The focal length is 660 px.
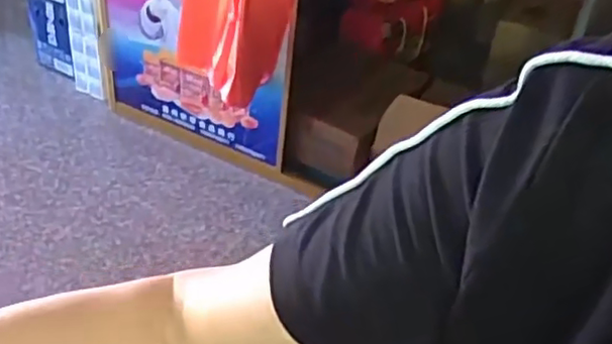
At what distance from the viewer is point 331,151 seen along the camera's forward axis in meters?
1.827

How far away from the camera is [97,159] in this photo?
1.792 m

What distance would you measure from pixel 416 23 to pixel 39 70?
1246 mm

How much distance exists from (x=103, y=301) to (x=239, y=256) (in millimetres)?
1204

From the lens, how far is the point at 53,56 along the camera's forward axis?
211.3 cm

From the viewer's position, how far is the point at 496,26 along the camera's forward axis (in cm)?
244.1

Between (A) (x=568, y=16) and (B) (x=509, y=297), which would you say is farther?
(A) (x=568, y=16)

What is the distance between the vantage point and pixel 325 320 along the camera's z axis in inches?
11.98

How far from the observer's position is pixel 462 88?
2.112 metres

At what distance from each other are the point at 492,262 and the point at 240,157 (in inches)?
61.71

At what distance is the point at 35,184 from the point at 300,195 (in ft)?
2.310

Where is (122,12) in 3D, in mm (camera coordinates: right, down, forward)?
(-491, -427, 1736)

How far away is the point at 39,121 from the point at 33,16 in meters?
0.398

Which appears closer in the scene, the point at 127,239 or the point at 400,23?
the point at 127,239

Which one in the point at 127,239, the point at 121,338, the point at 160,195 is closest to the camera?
the point at 121,338

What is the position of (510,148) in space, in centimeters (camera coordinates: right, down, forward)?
(6.5, -0.7, 22.6)

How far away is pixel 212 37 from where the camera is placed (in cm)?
156.7

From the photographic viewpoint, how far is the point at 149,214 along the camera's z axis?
1608 mm

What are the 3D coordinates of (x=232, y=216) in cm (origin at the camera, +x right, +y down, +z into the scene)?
(-18.5, 11.1, 163.7)

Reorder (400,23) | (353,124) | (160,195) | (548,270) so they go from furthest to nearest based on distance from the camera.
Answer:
(400,23) → (353,124) → (160,195) → (548,270)

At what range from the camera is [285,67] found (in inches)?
63.82

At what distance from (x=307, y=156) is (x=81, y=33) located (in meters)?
0.823

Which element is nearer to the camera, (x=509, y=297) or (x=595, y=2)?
(x=509, y=297)
